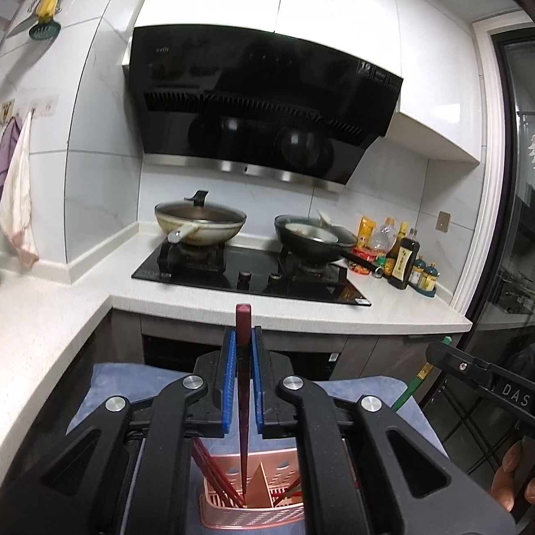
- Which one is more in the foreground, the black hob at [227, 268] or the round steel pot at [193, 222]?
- The round steel pot.
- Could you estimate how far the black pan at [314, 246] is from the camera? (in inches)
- 31.4in.
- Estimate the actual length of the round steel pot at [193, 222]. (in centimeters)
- 25.2cm.
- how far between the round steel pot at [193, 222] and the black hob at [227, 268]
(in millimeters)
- 211mm.
